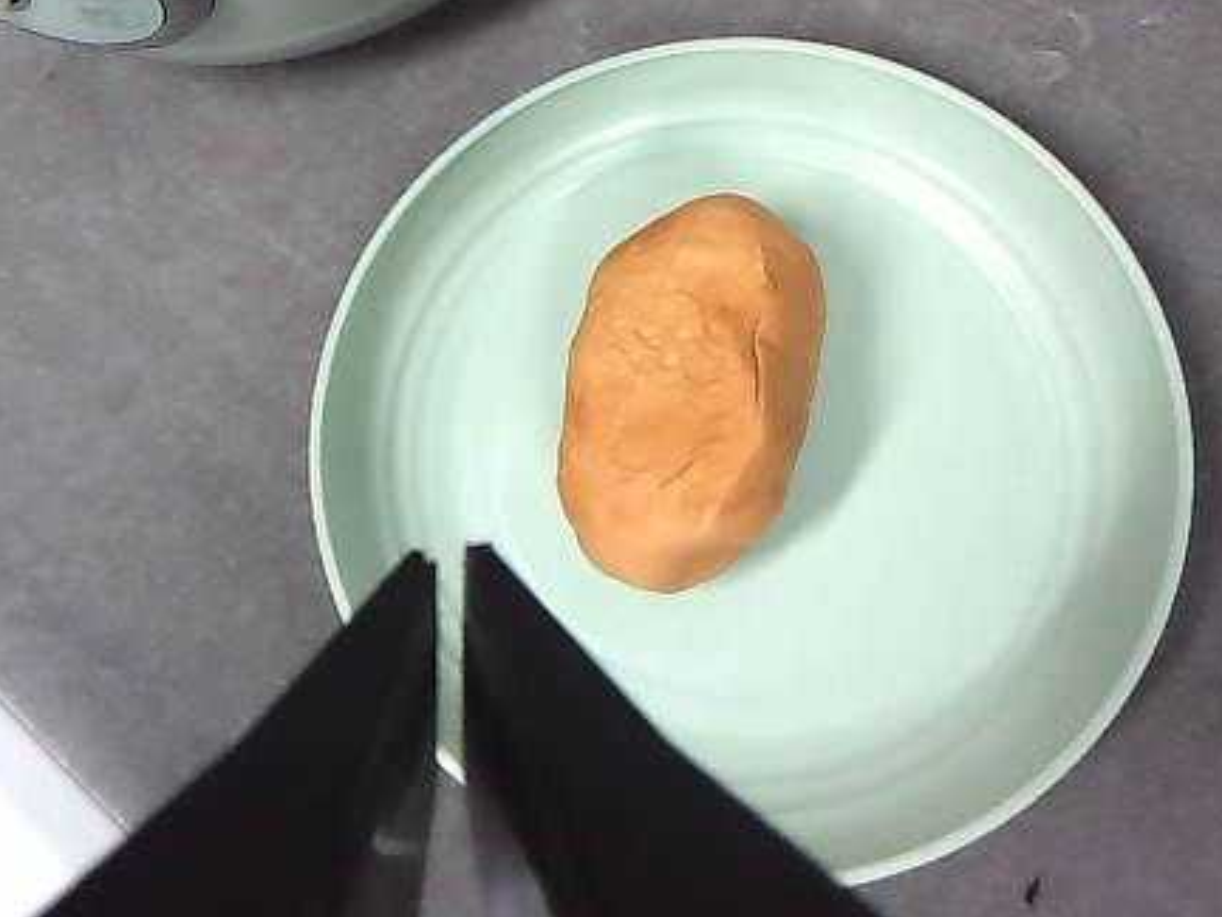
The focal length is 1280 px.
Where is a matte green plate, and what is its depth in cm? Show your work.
Position in the image: (946, 612)
Opposite edges: (335, 320), (1182, 559)
Size in the image = √((1182 - 335)² + (559 - 320)²) = 880 px
True size ≈ 19.8 cm
Depth = focal length × true size / size in the image = 1280 × 19.8 / 880 = 28.8 cm
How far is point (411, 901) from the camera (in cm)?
10.1
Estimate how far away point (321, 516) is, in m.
0.317
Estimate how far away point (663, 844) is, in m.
0.075
